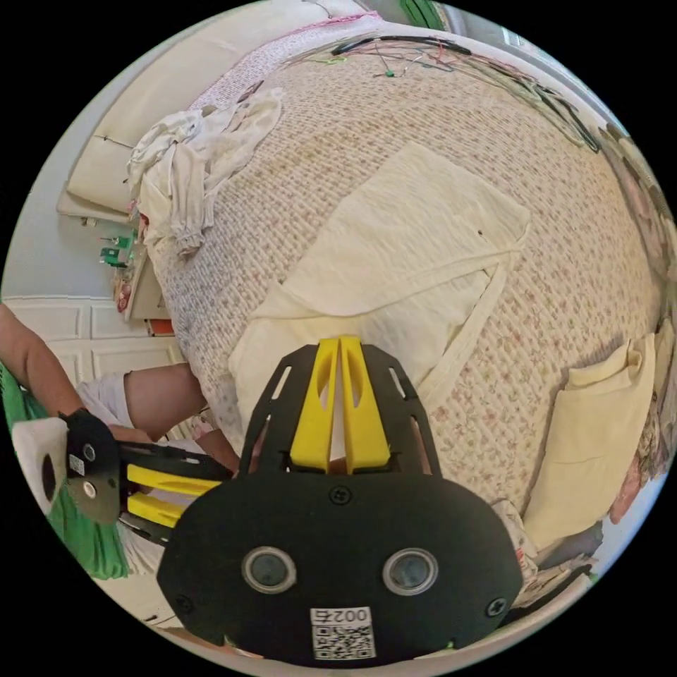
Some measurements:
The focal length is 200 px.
Am I right that pixel (510, 360) is closer to the camera than pixel (221, 321), or not? (yes/no)
Answer: Yes
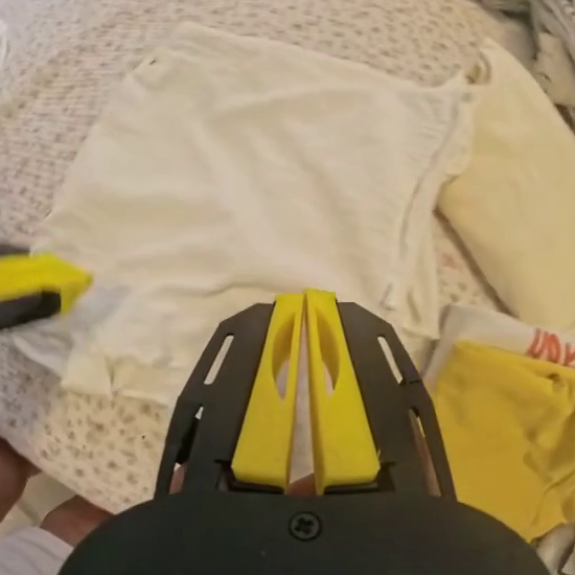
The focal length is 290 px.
Am I right that pixel (503, 92) is closer to the camera than pixel (91, 380), or not? (yes/no)
Answer: Yes
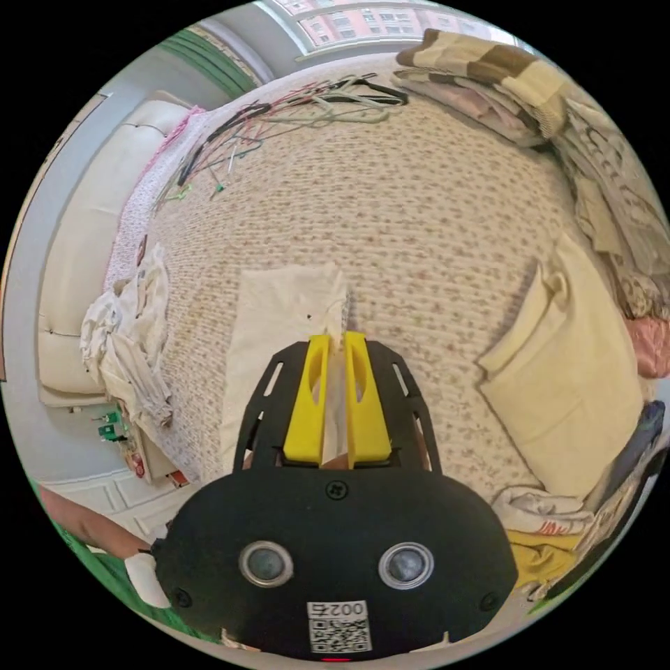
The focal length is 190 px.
Am I right that pixel (262, 250) is closer to the camera than pixel (445, 280), or not? (yes/no)
Answer: No
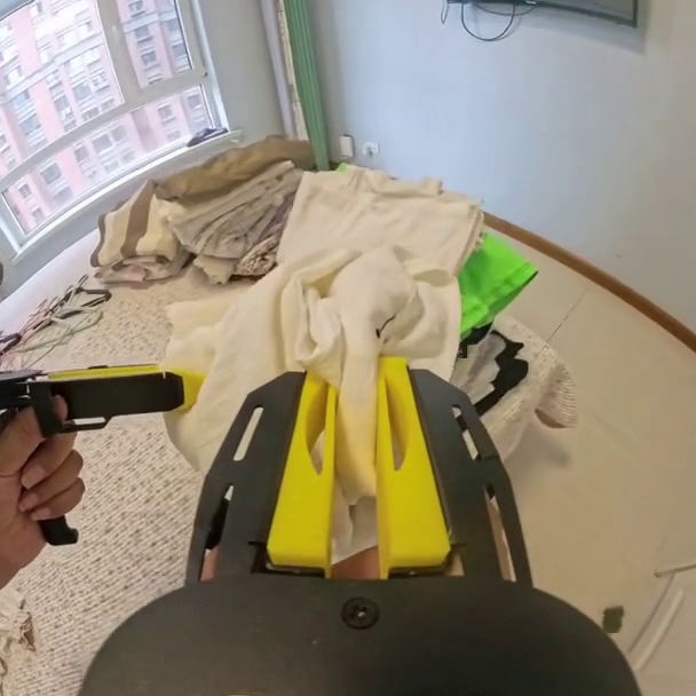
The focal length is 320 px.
Am I right that pixel (642, 411) is closer to the camera than pixel (480, 334), or not? (yes/no)
Answer: No
